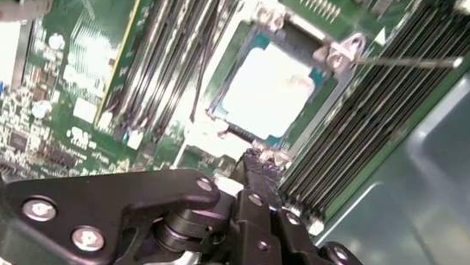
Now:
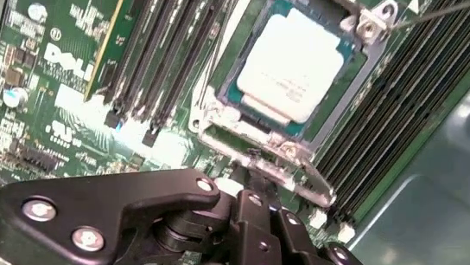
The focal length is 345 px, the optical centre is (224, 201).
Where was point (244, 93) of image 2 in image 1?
[228, 112]
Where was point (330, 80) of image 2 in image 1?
[304, 100]
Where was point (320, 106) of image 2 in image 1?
[296, 122]
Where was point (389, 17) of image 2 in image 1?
[357, 49]
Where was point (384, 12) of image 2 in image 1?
[353, 43]
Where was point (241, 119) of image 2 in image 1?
[228, 130]
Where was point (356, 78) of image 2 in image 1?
[328, 99]
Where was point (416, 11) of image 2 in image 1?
[382, 43]
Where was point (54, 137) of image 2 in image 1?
[74, 140]
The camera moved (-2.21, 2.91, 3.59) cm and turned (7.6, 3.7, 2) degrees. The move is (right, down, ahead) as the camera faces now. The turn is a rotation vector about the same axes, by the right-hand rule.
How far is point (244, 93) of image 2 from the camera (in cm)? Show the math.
In image 1: (228, 112)
Lens distortion: small
Without the rotation = (228, 112) rotated by (-7.6, -3.7, -2) degrees = (204, 160)
Disparity in y = 160 − 93 = 67 px
Pixels from centre = 160 − 201 = -41 px
Depth = (focal length × move down − pixels from centre × move ahead) / disparity = (345 × 2.91 − (-41) × 3.59) / 67 = (1003.95 − (-147.19)) / 67 = 1151.14 / 67 = 17.2 cm
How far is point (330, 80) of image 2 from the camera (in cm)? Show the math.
In image 1: (304, 100)
Lens distortion: small
Without the rotation = (304, 100) rotated by (-7.6, -3.7, -2) degrees = (276, 147)
Disparity in y = 147 − 80 = 67 px
Pixels from centre = 147 − 201 = -54 px
Depth = (focal length × move down − pixels from centre × move ahead) / disparity = (345 × 2.91 − (-54) × 3.59) / 67 = (1003.95 − (-193.86)) / 67 = 1197.81 / 67 = 17.9 cm
